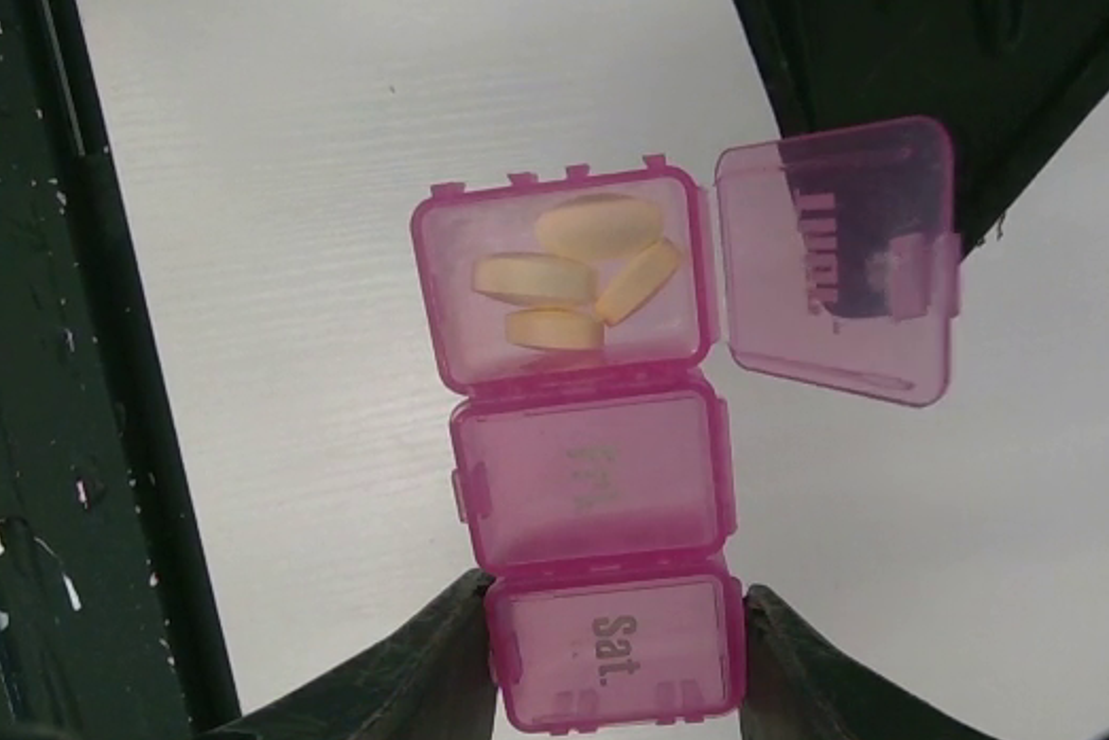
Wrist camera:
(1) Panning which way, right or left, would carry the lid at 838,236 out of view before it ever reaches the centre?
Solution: left
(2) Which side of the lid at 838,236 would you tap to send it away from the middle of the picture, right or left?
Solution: left
